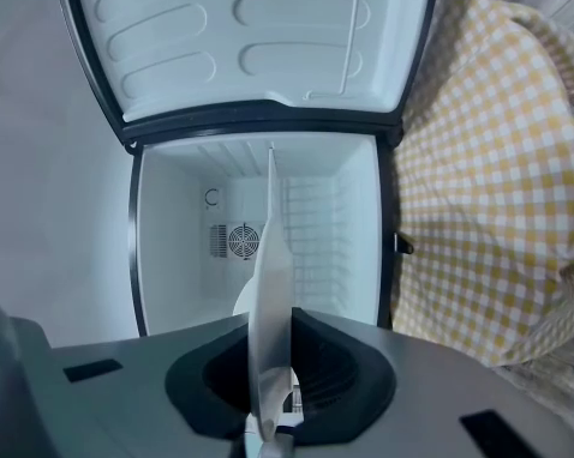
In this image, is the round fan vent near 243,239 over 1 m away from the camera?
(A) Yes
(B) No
B
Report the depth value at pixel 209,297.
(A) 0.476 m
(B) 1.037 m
A
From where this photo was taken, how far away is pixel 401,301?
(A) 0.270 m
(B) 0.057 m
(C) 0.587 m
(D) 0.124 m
A
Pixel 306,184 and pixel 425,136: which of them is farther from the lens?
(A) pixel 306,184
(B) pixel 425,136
A
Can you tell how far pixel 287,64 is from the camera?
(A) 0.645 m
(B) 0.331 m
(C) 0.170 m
C
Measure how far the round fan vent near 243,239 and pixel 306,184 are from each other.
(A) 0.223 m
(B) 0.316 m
A
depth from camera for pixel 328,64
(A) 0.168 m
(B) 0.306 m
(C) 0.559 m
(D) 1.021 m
A
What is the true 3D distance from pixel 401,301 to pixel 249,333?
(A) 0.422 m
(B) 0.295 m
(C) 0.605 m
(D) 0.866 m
B
